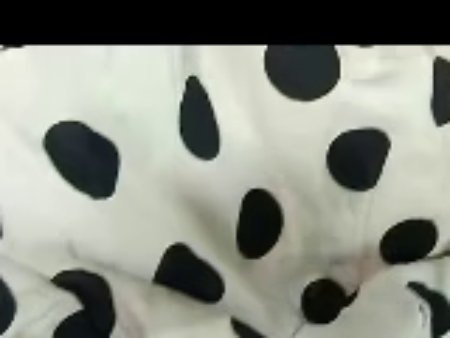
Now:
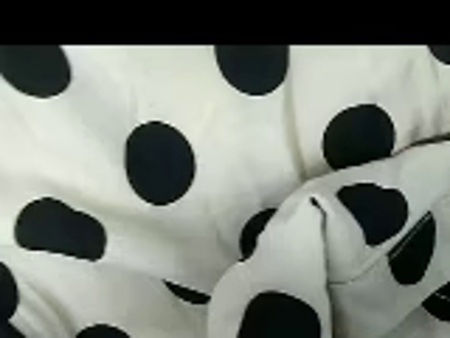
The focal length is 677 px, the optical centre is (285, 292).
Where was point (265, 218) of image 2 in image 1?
[323, 283]
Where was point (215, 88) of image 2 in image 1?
[323, 175]
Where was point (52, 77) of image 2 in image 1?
[209, 136]
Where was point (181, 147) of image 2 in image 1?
[282, 215]
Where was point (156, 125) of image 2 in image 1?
[270, 192]
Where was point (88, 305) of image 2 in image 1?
[166, 329]
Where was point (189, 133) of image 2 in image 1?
[292, 205]
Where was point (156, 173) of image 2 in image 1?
[257, 231]
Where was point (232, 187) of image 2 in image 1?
[308, 254]
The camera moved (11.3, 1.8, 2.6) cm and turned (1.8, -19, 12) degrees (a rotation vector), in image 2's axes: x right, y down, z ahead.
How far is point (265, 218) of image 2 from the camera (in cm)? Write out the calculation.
Match in image 1: (323, 283)
Lens distortion: small
With the camera's turn undone = (323, 283) rotated by (-1.8, 19, -12) degrees = (559, 271)
Disparity in x = 559 − 265 = 294 px
Pixels from centre = 559 − 285 = 274 px
Depth = (focal length × move right − pixels from centre × move ahead) ÷ disparity = (677 × 11.3 − 274 × 2.6) ÷ 294 = (7650.1 − 712.4) ÷ 294 = 6937.7 ÷ 294 = 23.6 cm
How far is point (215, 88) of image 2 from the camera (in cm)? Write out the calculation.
Match in image 1: (323, 175)
Lens distortion: small
With the camera's turn undone = (323, 175) rotated by (-1.8, 19, -12) degrees = (533, 159)
Disparity in x = 533 − 215 = 318 px
Pixels from centre = 533 − 285 = 248 px
Depth = (focal length × move right − pixels from centre × move ahead) ÷ disparity = (677 × 11.3 − 248 × 2.6) ÷ 318 = (7650.1 − 644.8) ÷ 318 = 7005.3 ÷ 318 = 22.0 cm
